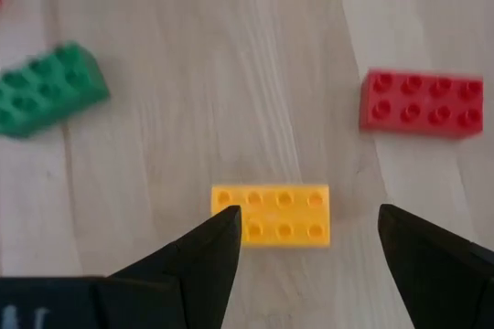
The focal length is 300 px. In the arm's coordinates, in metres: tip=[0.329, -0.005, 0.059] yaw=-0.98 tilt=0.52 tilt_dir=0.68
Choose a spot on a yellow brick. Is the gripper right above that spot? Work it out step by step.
Yellow brick: at (272, 217)
Where the gripper would land: (304, 216)
Gap right in the image: about -0.017 m
Gap up in the image: about -0.001 m
Image right, in the arm's axes = (cos(yaw), sin(yaw)) = (cos(-0.98), sin(-0.98)) = (0.557, -0.830)
Image up, in the arm's axes = (-sin(yaw), cos(yaw)) = (0.830, 0.557)
Move = gap right * image right + gap up * image up = -0.017 * (0.557, -0.830) + (-0.001) * (0.830, 0.557) = (-0.010, 0.014) m
Target = tip + move = (0.329, -0.005) + (-0.010, 0.014) = (0.319, 0.009) m
Distance to move = sqrt((-0.010)^2 + 0.014^2) = 0.017 m
Lined up (within 0.02 m)? 0.017 < 0.02, so yes
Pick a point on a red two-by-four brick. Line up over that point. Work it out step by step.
Red two-by-four brick: at (421, 103)
Where the gripper would land: (304, 216)
Gap right in the image: about 0.065 m
Gap up in the image: about 0.061 m
Image right, in the arm's axes = (cos(yaw), sin(yaw)) = (cos(-0.98), sin(-0.98)) = (0.557, -0.830)
Image up, in the arm's axes = (-sin(yaw), cos(yaw)) = (0.830, 0.557)
Move = gap right * image right + gap up * image up = 0.065 * (0.557, -0.830) + 0.061 * (0.830, 0.557) = (0.087, -0.020) m
Target = tip + move = (0.329, -0.005) + (0.087, -0.020) = (0.416, -0.025) m
Distance to move = sqrt(0.087^2 + (-0.020)^2) = 0.089 m
Lined up already (within 0.02 m)? 0.089 >= 0.02, so no
